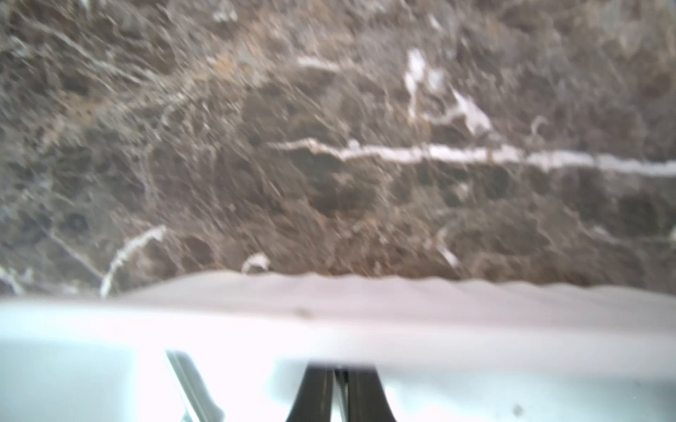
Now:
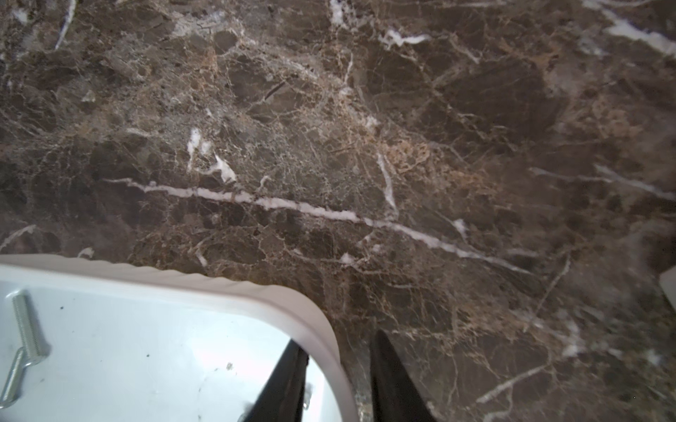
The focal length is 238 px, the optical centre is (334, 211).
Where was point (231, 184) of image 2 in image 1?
[483, 135]
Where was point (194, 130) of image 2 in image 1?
[413, 53]
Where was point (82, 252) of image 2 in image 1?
[249, 262]
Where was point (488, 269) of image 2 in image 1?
out of view
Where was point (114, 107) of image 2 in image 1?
[272, 24]
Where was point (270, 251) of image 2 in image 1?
[556, 233]
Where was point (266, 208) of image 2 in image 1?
[545, 168]
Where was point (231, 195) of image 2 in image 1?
[486, 153]
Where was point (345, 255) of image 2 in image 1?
[674, 229]
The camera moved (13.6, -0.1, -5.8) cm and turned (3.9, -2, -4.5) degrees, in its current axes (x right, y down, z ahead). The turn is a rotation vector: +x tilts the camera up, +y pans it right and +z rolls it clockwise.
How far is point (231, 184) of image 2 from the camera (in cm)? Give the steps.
Match in image 1: (483, 135)
Lens distortion: small
With the camera's turn undone = (483, 135) rotated by (-3.9, 2, 4.5) degrees = (497, 163)
Shift in x = 497 - 231 = 266 px
Pixels from centre = 497 - 334 = 163 px
Depth = (focal length * move right - pixels from centre * move ahead) / shift = (238 * 13.6 - 163 * (-5.8)) / 266 = (3236.8 - (-945.4)) / 266 = 4182.2 / 266 = 15.7 cm
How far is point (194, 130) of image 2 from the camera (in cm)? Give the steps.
Match in image 1: (413, 53)
Lens distortion: small, but non-square pixels can throw off triangulation
Depth ~ 16.0 cm
